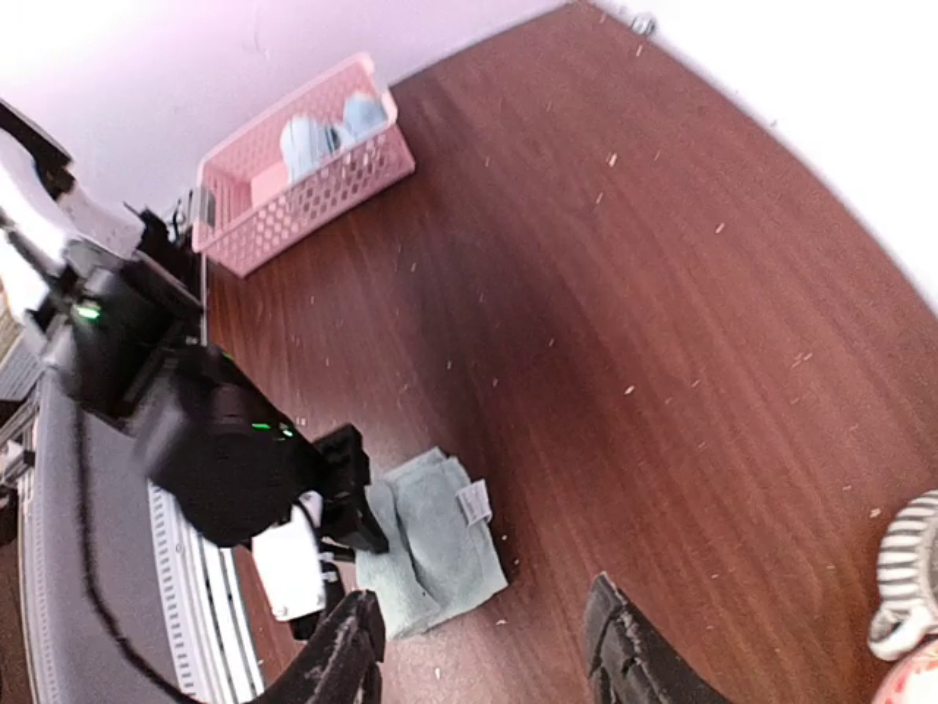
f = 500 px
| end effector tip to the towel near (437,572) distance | 11.1 in |
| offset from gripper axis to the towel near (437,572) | 1.2 in to the left, then 8.1 in down |
